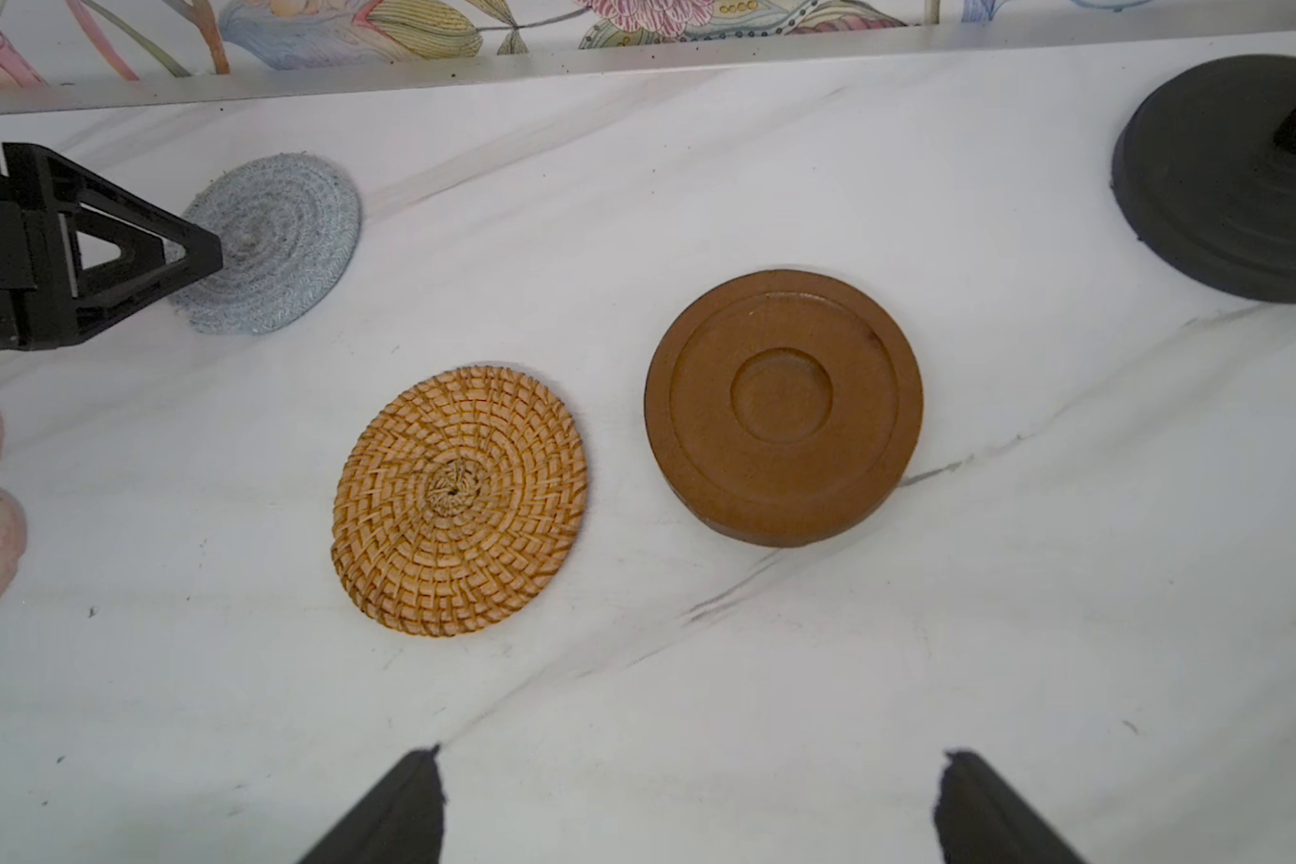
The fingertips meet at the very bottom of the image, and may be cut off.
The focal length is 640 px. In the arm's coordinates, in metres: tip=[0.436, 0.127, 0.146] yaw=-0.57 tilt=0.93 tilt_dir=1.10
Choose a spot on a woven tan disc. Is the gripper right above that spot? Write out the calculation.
Woven tan disc: at (464, 480)
Where the gripper would land: (742, 788)
Gap right in the picture ≈ -0.110 m
Gap up in the picture ≈ 0.104 m
Picture right, in the arm's axes = (cos(yaw), sin(yaw)) = (cos(-0.57), sin(-0.57)) = (0.842, -0.540)
Picture up, in the arm's axes = (-sin(yaw), cos(yaw)) = (0.540, 0.842)
Move = gap right × picture right + gap up × picture up = -0.110 × (0.842, -0.540) + 0.104 × (0.540, 0.842) = (-0.036, 0.147) m
Goal = tip + move = (0.436, 0.127) + (-0.036, 0.147) = (0.400, 0.274) m
Length of the move = √((-0.036)² + 0.147²) = 0.151 m
Lined up (within 0.02 m)? 0.151 ≥ 0.02, so no
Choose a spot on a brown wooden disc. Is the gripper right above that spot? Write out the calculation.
Brown wooden disc: at (782, 381)
Where the gripper would land: (742, 788)
Gap right in the picture ≈ 0.022 m
Gap up in the picture ≈ 0.139 m
Picture right, in the arm's axes = (cos(yaw), sin(yaw)) = (cos(-0.57), sin(-0.57)) = (0.842, -0.540)
Picture up, in the arm's axes = (-sin(yaw), cos(yaw)) = (0.540, 0.842)
Move = gap right × picture right + gap up × picture up = 0.022 × (0.842, -0.540) + 0.139 × (0.540, 0.842) = (0.094, 0.105) m
Goal = tip + move = (0.436, 0.127) + (0.094, 0.105) = (0.530, 0.232) m
Length of the move = √(0.094² + 0.105²) = 0.141 m
Lined up (within 0.02 m)? 0.141 ≥ 0.02, so no
